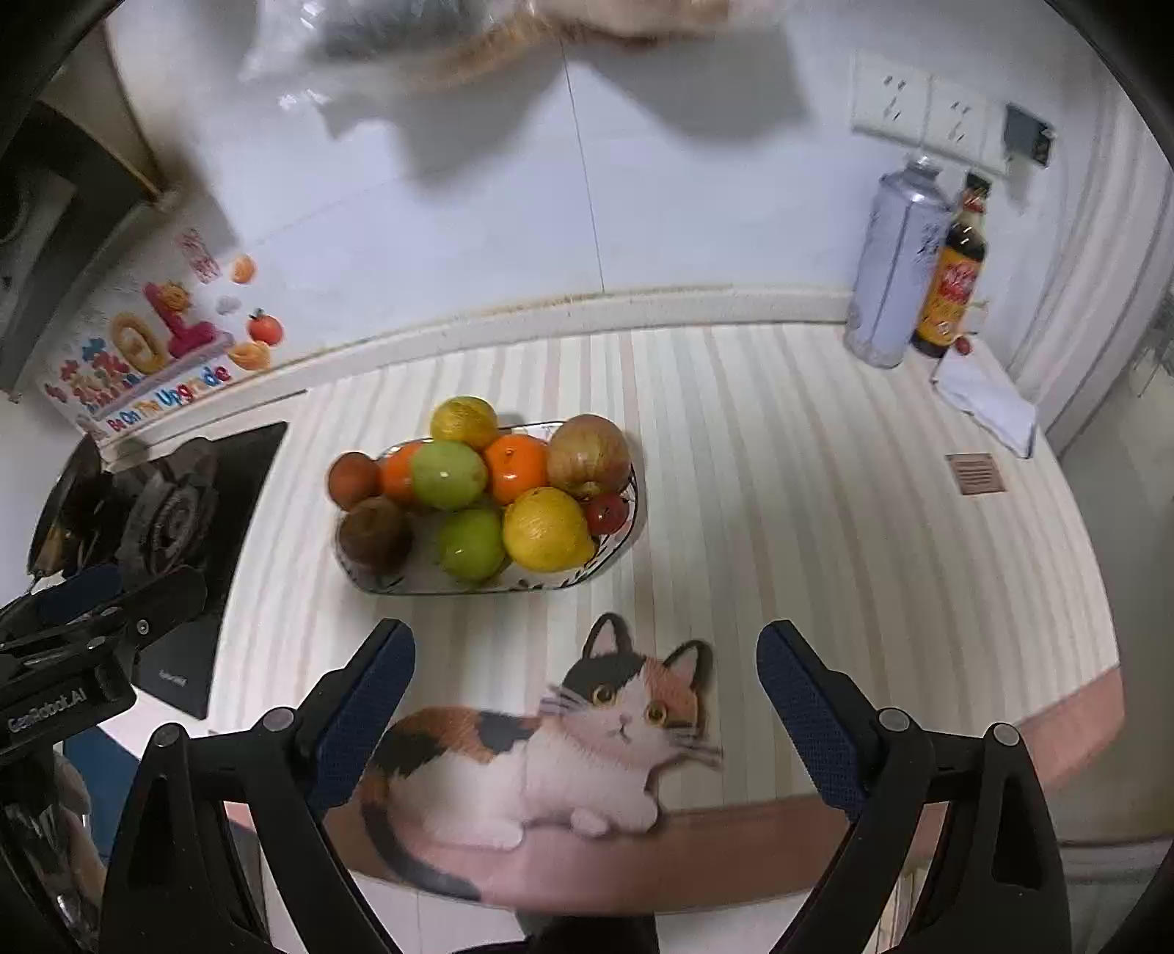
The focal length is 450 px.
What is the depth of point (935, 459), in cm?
35.9
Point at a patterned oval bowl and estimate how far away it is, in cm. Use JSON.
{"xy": [410, 583], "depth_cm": 36.0}
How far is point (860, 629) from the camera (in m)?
0.30
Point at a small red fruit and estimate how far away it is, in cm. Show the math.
Position in the image: (607, 512)
Edges: (586, 519), (629, 509)
Size in the image = sqrt((629 - 586)^2 + (519 - 509)^2) = 44 px
Actual size: about 3.5 cm
Distance = focal length * actual size / size in the image = 450 * 3.5 / 44 = 35.8 cm
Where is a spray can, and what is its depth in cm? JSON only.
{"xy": [899, 268], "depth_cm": 32.0}
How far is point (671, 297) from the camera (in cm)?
46.7
